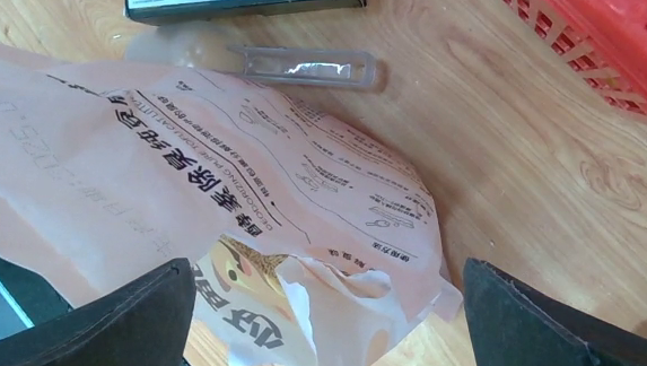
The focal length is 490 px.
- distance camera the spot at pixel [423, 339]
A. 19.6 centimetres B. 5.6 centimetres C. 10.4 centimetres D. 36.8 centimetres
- D. 36.8 centimetres
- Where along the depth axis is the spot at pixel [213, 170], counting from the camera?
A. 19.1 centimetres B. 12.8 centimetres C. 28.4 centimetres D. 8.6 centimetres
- A. 19.1 centimetres
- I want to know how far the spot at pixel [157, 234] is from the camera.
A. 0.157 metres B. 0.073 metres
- A. 0.157 metres
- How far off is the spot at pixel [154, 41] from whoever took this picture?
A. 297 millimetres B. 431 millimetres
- B. 431 millimetres
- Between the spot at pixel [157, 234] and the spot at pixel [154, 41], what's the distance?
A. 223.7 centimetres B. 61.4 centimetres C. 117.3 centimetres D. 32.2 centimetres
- D. 32.2 centimetres
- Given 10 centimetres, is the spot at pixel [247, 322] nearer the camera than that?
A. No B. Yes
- A. No
